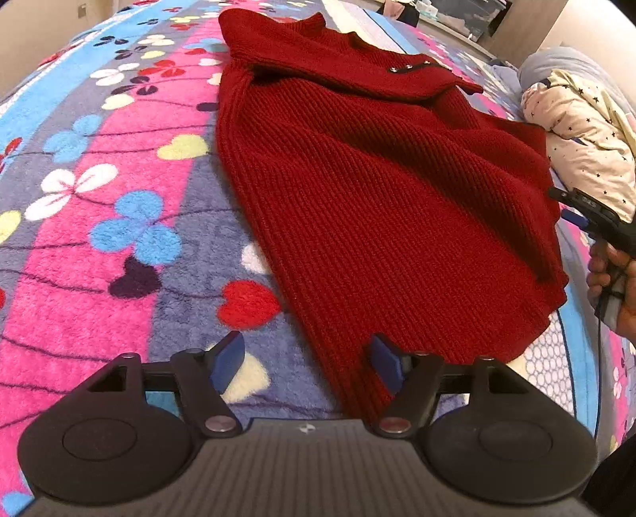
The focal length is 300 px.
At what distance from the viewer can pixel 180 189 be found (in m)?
0.205

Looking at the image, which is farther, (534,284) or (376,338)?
(534,284)

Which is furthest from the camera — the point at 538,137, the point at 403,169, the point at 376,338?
the point at 538,137

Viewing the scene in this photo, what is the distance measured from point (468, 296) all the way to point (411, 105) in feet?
0.977

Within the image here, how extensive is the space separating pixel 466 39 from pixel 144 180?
7.462ft

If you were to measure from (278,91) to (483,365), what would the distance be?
1.035 feet

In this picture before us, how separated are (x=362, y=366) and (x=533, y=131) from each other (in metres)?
0.620

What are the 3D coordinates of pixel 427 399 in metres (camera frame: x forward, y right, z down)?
(0.071, 0.032, 0.036)

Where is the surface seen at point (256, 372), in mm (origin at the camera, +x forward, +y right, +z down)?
(157, -30, 60)

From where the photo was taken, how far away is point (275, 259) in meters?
0.185

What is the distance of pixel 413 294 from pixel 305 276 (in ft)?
0.257

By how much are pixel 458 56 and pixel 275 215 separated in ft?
4.552

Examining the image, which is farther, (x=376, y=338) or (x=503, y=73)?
(x=503, y=73)

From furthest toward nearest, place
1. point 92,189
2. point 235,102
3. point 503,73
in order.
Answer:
1. point 503,73
2. point 235,102
3. point 92,189

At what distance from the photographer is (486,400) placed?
0.206ft

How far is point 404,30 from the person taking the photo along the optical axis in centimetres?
89.0

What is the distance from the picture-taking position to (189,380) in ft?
0.255

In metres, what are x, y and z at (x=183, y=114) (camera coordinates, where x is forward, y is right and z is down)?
(0.252, -0.128, -0.153)

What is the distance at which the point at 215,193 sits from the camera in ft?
0.697

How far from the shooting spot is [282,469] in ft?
0.155

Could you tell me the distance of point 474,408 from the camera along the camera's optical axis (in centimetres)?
6.0

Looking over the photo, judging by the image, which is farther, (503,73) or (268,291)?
(503,73)

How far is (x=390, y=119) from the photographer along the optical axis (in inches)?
10.18
